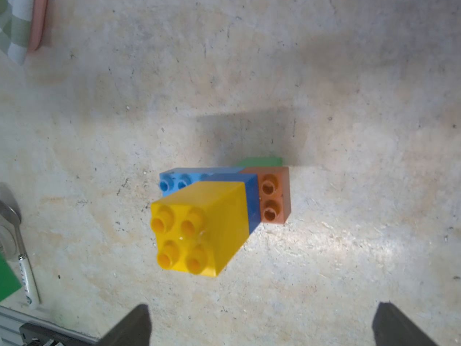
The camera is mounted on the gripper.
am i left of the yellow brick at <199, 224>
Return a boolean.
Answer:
false
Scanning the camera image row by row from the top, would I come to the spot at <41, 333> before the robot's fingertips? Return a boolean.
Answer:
False.
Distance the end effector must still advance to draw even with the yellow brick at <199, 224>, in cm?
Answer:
Roughly 2.3 centimeters ahead of the tips.
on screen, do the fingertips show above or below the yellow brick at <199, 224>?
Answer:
In the photo, the fingertips are below the yellow brick at <199, 224>.
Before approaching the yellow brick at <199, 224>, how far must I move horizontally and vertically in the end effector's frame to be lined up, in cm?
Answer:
Move the gripper 3.0 centimeters left and 2.0 centimeters up.
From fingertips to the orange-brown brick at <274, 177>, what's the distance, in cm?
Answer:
Close to 7.4 centimeters.
